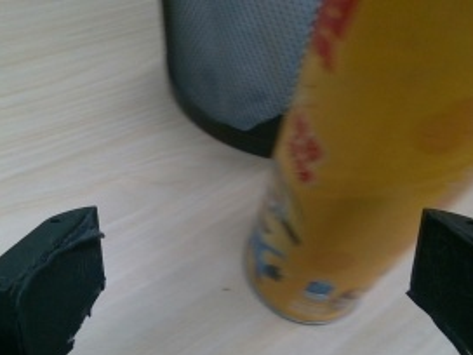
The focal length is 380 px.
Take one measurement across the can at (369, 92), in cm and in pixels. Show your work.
Actual size ≈ 6.0 cm
Edges: (314, 37), (462, 184)
Apparent size = √((462 - 314)² + (184 - 37)²) = 209 px
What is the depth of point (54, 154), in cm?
23.9
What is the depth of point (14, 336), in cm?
6.2
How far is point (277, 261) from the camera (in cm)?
16.4
